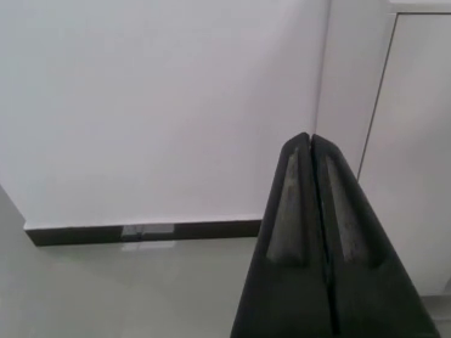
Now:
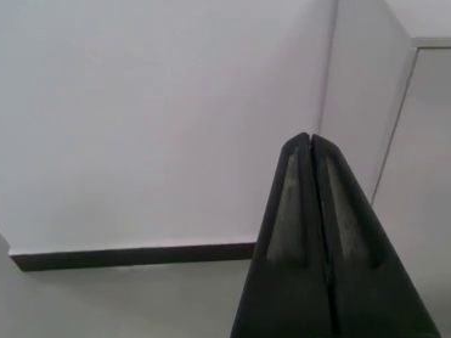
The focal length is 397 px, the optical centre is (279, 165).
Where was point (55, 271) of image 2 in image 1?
[67, 246]
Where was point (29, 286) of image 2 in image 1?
[42, 262]
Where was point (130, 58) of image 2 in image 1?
[140, 39]
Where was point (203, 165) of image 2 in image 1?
[207, 143]
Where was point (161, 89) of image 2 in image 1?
[168, 68]
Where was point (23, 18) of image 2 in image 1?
[43, 1]
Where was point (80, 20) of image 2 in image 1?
[95, 2]
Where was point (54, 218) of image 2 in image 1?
[67, 193]
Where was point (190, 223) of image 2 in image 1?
[194, 199]
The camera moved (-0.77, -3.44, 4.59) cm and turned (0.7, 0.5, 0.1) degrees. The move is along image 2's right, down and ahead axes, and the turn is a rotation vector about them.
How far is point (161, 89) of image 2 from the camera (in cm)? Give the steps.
Same point in image 1: (168, 68)
Lens distortion: small
Without the rotation = (168, 68) rotated by (-0.7, -0.5, -0.1) degrees = (164, 73)
Disparity in y = 73 - 89 = -16 px
Pixels from centre = 73 - 165 = -92 px
Depth = (focal length * move down - pixels from centre * move ahead) / disparity = (397 * (-3.44) - (-92) * 4.59) / (-16) = (-1365.68 - (-422.28)) / (-16) = -943.4 / (-16) = 59.0 cm
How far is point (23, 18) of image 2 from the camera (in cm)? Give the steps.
Same point in image 1: (43, 1)
Lens distortion: small
Without the rotation = (43, 1) rotated by (-0.7, -0.5, -0.1) degrees = (39, 6)
Disparity in x = 39 - 23 = 16 px
Pixels from centre = 39 - 279 = -240 px
Depth = (focal length * move right - pixels from centre * move ahead) / disparity = (397 * (-0.77) - (-240) * 4.59) / 16 = (-305.69 - (-1101.6)) / 16 = 795.91 / 16 = 49.7 cm
